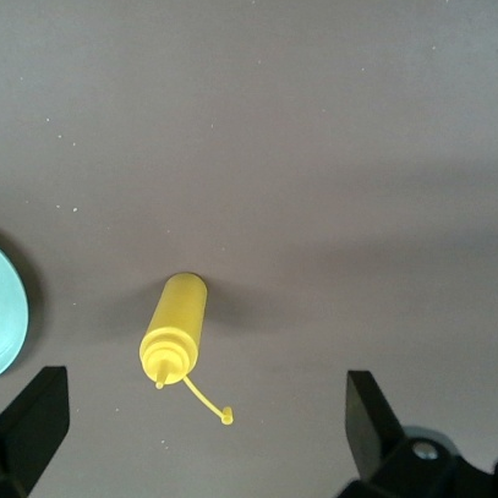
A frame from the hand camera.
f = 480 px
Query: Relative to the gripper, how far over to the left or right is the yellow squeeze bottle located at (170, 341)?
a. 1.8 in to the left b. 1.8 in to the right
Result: a
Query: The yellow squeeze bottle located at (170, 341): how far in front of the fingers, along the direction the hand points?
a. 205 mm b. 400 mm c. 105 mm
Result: a
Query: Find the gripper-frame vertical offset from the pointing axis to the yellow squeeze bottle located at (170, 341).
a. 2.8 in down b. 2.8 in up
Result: a
